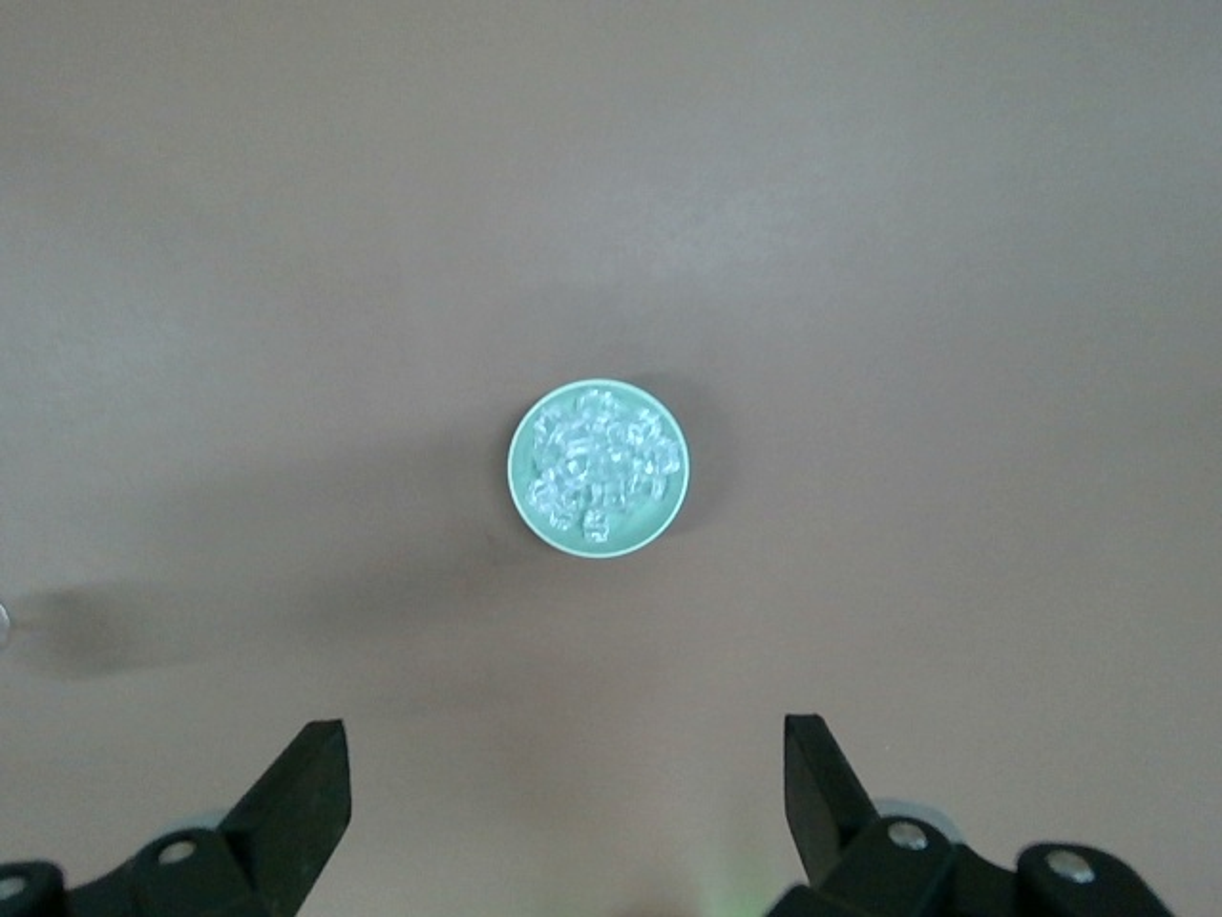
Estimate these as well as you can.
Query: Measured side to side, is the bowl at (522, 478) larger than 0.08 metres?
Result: yes
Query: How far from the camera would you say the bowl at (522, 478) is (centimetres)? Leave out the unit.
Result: 56.3
